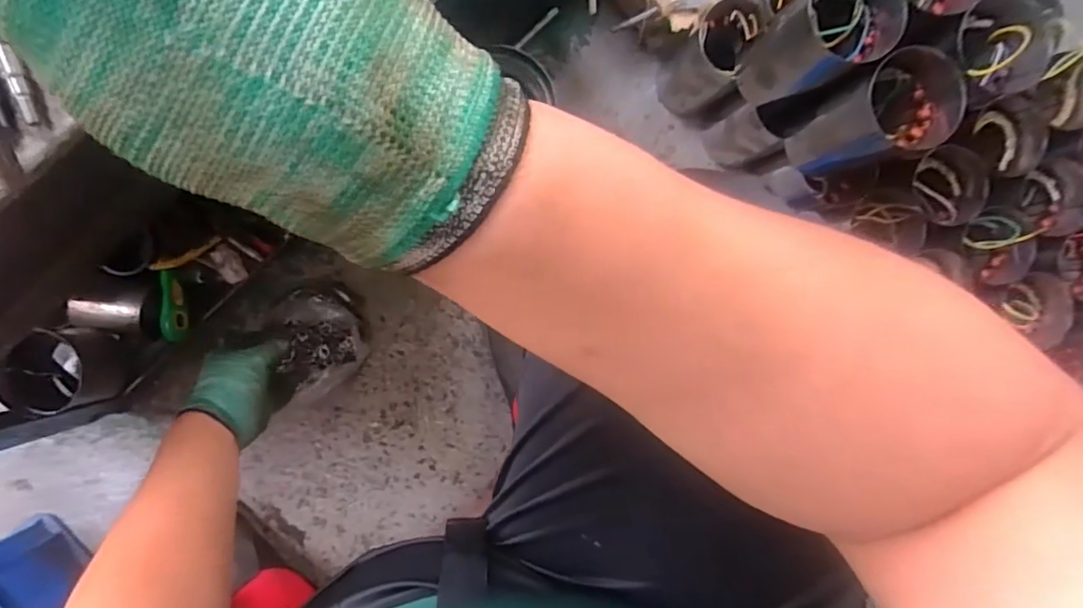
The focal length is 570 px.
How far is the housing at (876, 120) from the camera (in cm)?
58.5
